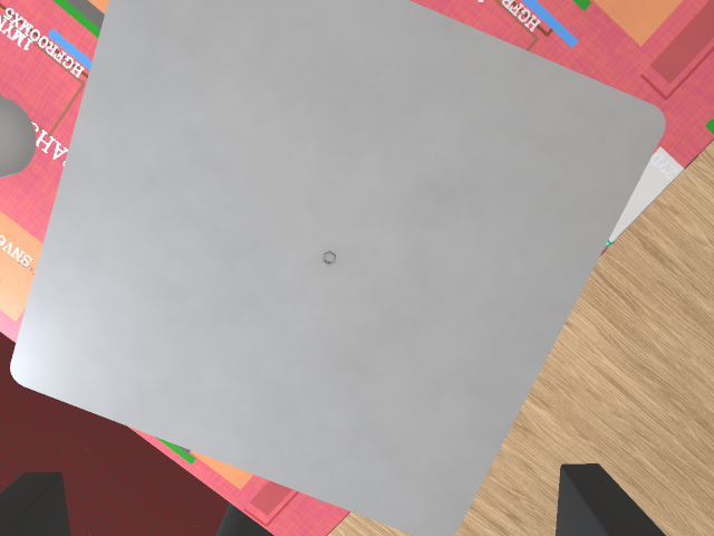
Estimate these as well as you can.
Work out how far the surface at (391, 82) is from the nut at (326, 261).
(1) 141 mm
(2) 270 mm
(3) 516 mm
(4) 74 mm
1
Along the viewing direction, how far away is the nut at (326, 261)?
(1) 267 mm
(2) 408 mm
2
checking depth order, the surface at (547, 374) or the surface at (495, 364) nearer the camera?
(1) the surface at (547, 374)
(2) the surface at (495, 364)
2
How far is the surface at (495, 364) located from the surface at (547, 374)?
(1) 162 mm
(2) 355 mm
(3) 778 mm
3
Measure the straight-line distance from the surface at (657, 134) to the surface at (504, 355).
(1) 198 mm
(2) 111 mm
1
